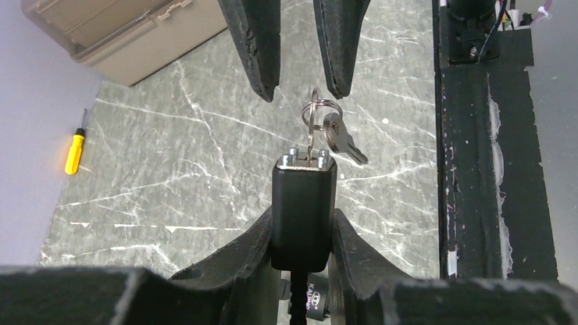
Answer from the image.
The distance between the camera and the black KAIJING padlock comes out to 9.7 cm.
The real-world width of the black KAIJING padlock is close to 1.8 cm.
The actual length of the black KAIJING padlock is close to 3.5 cm.
